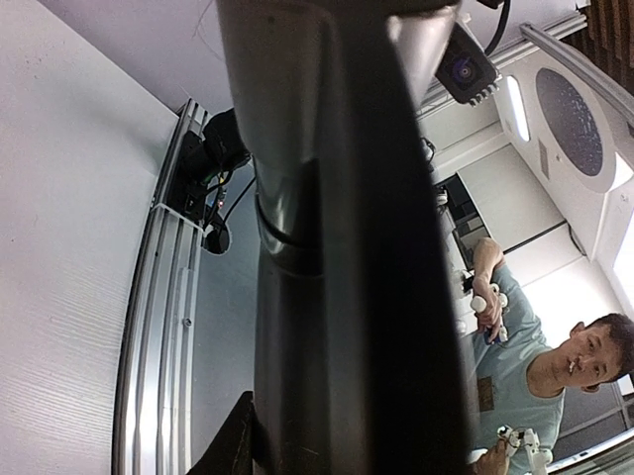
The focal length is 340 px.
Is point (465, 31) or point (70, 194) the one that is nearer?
point (465, 31)

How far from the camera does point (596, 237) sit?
2881 millimetres

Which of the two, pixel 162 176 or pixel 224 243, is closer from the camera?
pixel 162 176

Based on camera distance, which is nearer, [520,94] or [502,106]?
[520,94]

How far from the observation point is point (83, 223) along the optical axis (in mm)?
364

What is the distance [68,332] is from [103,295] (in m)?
0.069

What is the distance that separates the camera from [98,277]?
0.354 metres

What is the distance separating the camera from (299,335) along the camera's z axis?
0.253ft

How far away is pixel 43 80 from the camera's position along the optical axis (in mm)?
365

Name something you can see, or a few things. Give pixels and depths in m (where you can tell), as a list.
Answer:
- pipe (337, 246)
- person (555, 366): 0.677 m

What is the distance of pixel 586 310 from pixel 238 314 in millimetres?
4408

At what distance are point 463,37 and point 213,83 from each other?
0.572m

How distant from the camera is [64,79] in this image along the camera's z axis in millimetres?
405

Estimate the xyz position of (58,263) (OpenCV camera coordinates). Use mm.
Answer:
(-286, 37, 313)

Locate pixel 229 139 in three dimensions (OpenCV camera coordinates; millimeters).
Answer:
(-121, -141, 492)

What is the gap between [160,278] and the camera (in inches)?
16.87

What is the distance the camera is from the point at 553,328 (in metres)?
3.246

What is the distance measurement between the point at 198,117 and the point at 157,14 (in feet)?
0.789
